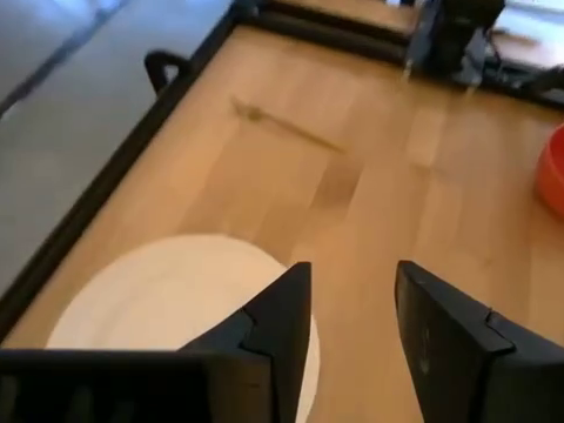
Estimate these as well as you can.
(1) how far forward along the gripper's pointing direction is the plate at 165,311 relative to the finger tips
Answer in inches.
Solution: approximately 9.9 inches
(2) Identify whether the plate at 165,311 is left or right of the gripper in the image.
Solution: left
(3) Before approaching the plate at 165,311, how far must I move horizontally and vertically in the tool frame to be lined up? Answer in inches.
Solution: left by 7.0 inches, then down by 7.1 inches
